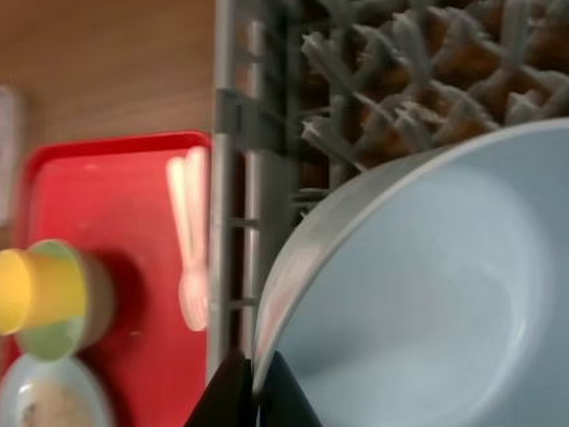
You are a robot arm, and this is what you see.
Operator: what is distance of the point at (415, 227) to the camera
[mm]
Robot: 123 mm
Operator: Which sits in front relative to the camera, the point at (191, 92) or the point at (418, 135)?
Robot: the point at (418, 135)
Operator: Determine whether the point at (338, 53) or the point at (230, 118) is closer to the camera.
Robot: the point at (230, 118)
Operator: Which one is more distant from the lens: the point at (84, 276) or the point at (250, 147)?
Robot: the point at (84, 276)
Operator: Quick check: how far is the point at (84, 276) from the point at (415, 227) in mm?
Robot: 345 mm
